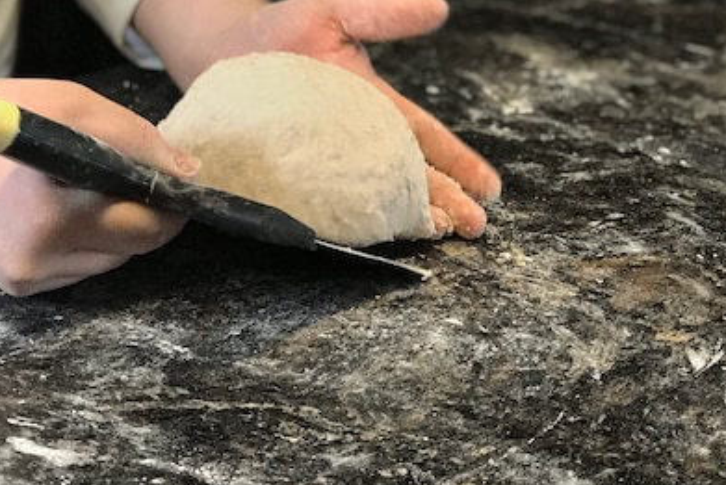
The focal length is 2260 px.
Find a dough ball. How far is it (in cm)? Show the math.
Position in the image: (307, 145)
Opposite edges: (188, 90), (427, 203)
Span in pixels = √((427 - 188)² + (203 - 90)²) = 264 px
True span ≈ 12.5 cm
Depth = focal length × true span / span in pixels = 2260 × 12.5 / 264 = 107.0 cm
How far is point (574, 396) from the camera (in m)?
0.941
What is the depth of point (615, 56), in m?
1.307
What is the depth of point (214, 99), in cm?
108.6
